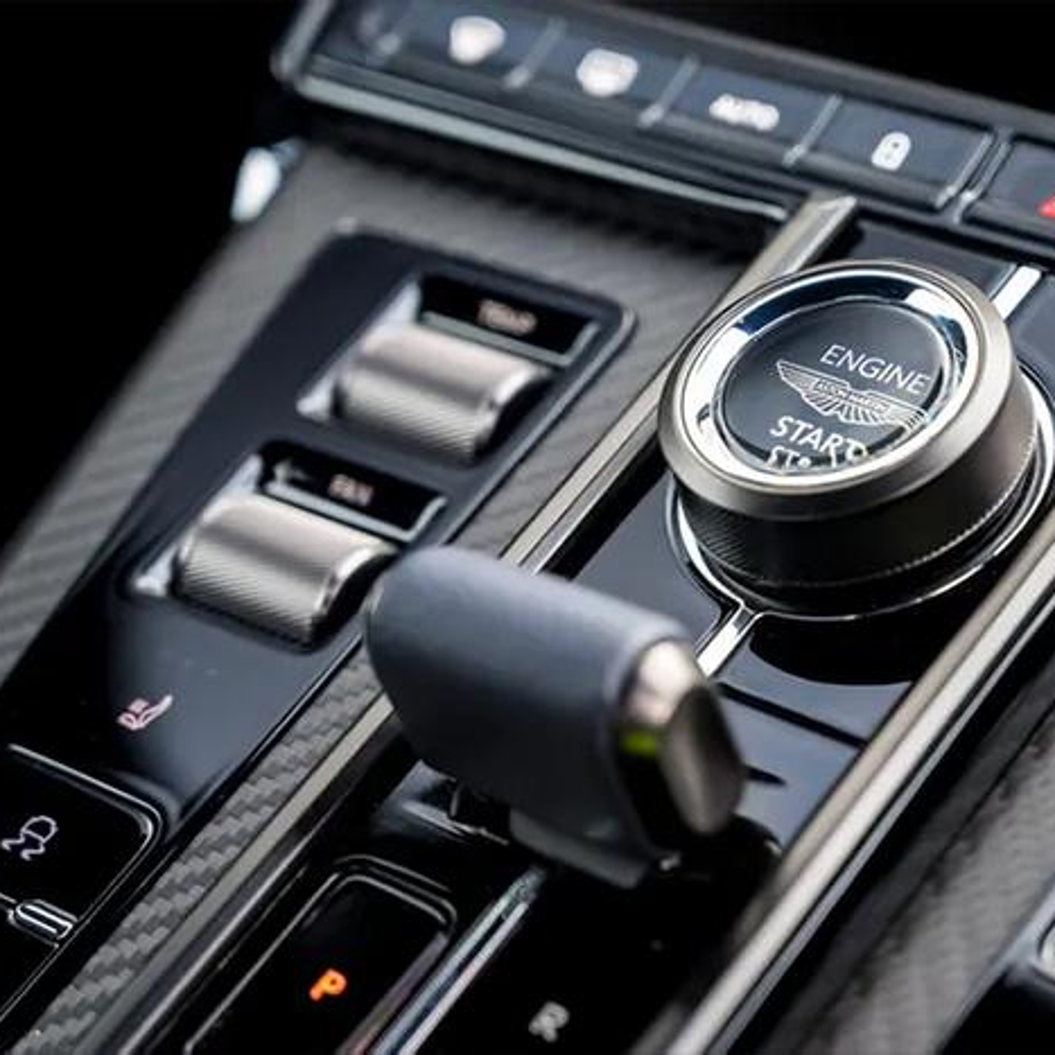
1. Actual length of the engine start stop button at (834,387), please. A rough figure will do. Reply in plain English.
The longest measurement of the engine start stop button at (834,387) is around 3cm.
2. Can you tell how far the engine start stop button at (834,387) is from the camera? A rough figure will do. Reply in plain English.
The camera sees the engine start stop button at (834,387) at a depth of 46cm.
